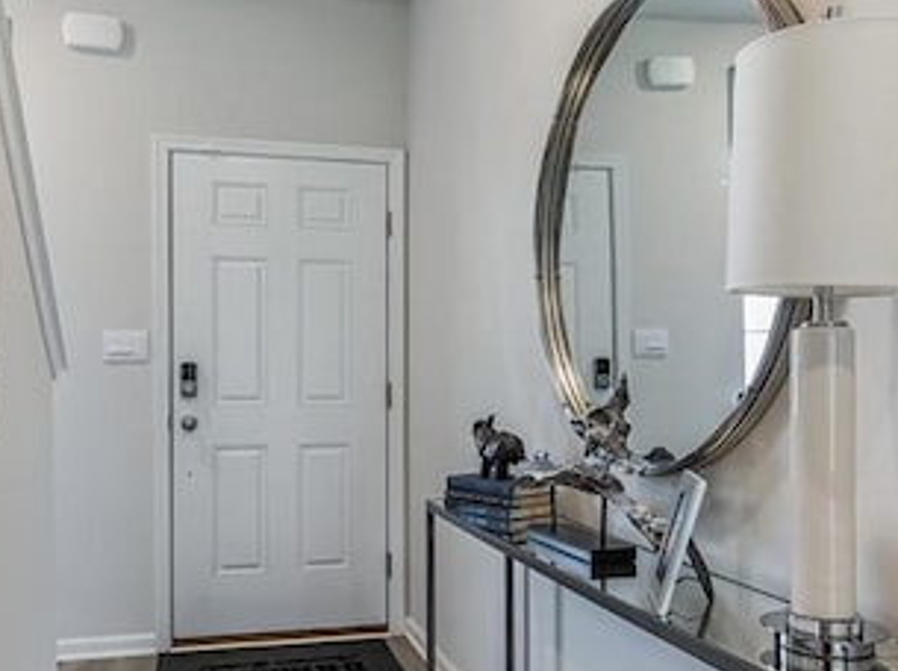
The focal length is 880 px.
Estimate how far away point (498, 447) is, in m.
2.295
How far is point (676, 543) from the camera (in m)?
1.431
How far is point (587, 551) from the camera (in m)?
1.765
